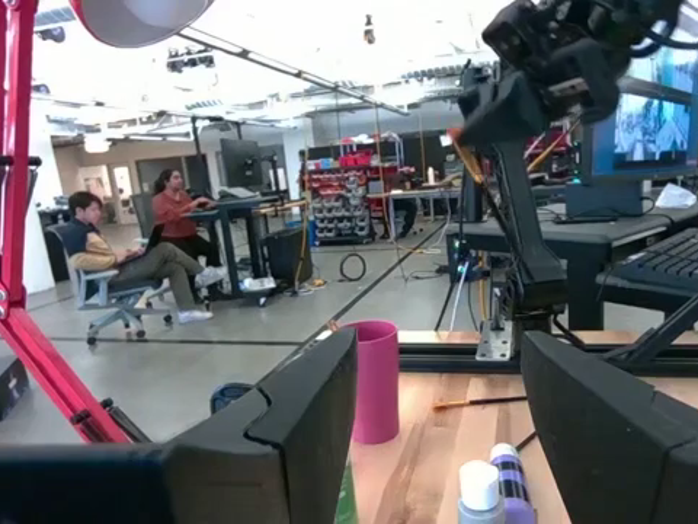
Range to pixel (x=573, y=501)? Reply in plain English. Its depth is about 7.8 centimetres.
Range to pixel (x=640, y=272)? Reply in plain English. Its depth is about 80.4 centimetres.
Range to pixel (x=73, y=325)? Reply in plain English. Its depth is about 435.5 centimetres.
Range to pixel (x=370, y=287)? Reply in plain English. Its depth is about 437.4 centimetres.
